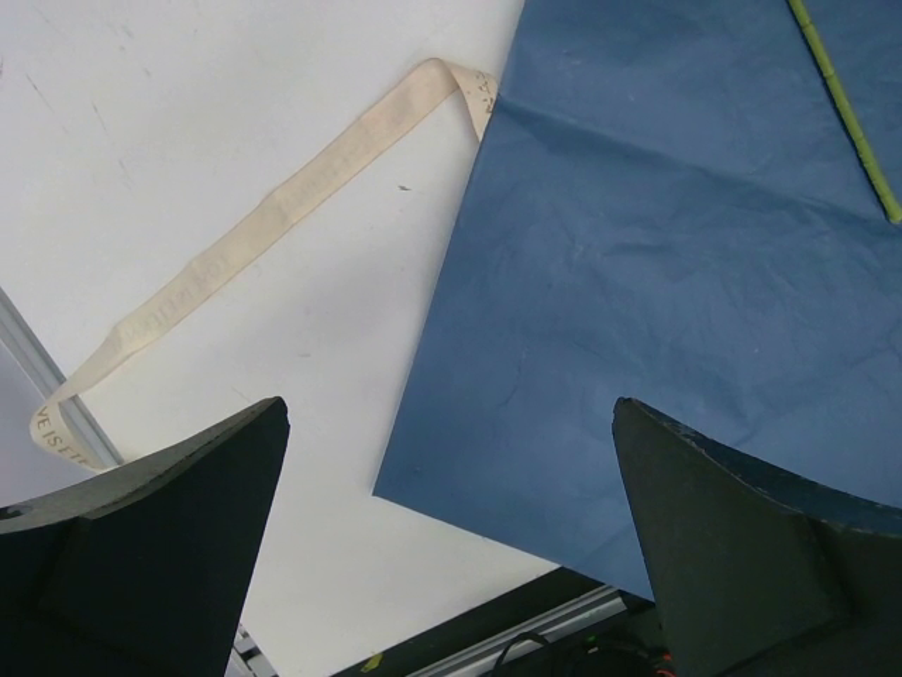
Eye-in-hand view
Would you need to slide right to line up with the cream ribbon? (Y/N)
N

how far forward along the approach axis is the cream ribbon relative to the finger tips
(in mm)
239

